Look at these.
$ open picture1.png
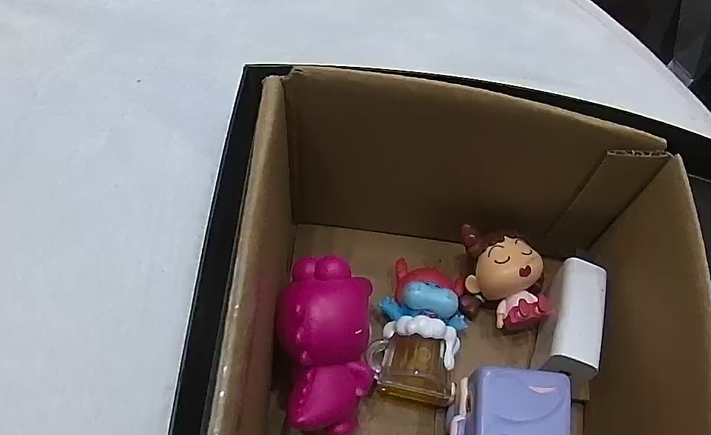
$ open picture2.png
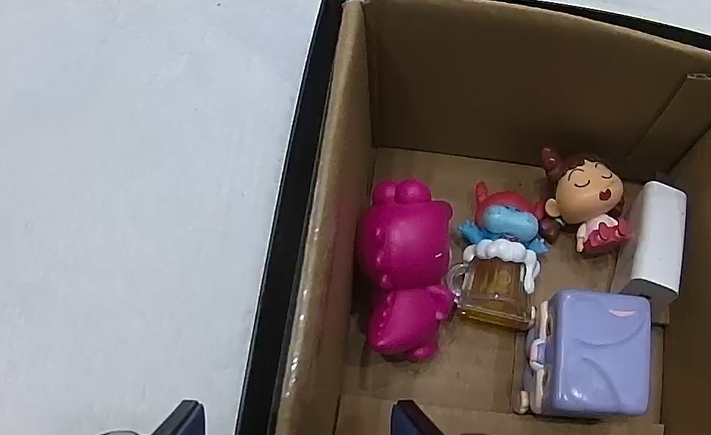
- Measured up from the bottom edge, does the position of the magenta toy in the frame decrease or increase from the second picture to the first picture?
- Decrease
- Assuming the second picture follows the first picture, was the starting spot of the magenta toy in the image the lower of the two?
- Yes
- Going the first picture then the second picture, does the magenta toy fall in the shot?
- No
